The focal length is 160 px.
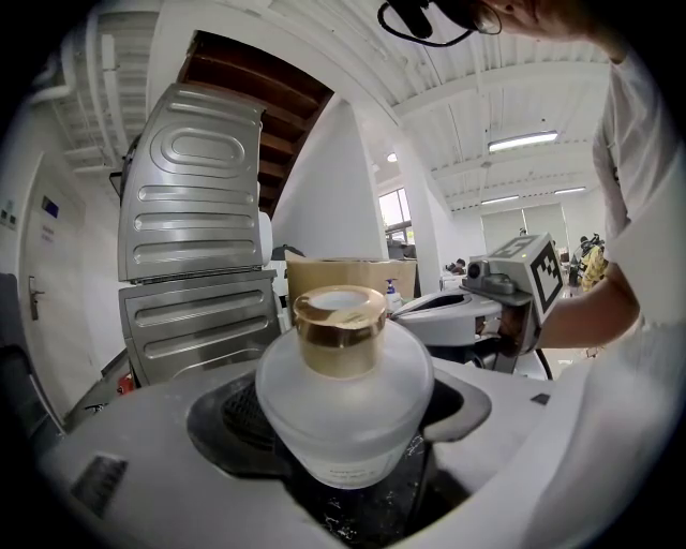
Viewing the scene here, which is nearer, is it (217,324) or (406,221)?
(217,324)

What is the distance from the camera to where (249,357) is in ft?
1.585

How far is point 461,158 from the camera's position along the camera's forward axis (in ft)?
7.586

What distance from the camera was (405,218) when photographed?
557.7cm

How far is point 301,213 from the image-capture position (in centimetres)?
167.9

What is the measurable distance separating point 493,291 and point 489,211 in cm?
730.7

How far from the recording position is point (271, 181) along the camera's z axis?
5.378 feet

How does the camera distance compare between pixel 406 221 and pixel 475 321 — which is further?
pixel 406 221

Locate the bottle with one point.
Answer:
(345, 396)

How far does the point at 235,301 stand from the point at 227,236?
0.223 metres

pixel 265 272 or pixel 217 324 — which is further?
pixel 265 272

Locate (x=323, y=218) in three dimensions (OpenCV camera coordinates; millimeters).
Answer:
(-200, -532, 1474)

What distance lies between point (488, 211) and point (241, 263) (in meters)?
7.447

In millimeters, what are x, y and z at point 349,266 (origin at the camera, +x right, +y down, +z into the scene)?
(21, -29, 596)

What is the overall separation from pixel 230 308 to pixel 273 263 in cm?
68.1

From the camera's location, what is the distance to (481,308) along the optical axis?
119 millimetres

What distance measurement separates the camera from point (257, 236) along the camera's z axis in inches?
21.78

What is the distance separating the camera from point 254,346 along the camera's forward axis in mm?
505
